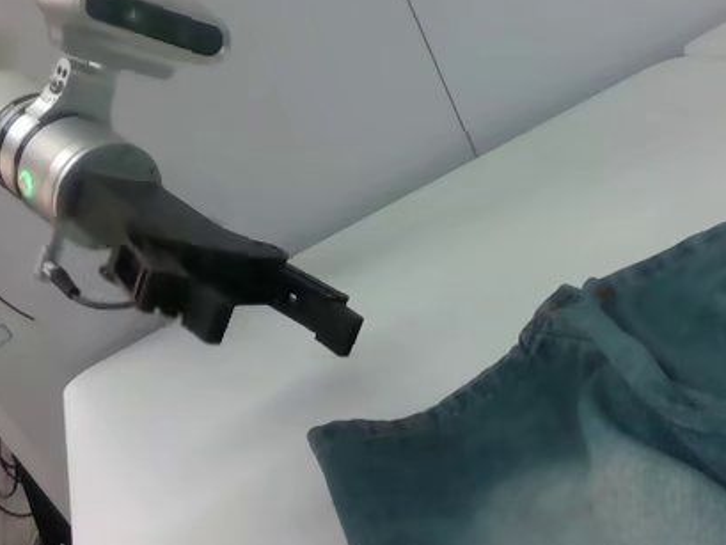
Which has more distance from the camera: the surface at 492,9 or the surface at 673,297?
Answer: I think the surface at 492,9.
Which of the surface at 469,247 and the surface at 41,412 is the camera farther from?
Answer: My answer is the surface at 41,412.
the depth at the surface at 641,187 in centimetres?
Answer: About 71 cm.
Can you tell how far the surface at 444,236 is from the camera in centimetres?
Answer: Somewhere near 79 cm.
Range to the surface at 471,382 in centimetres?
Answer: Looks like 56 cm.
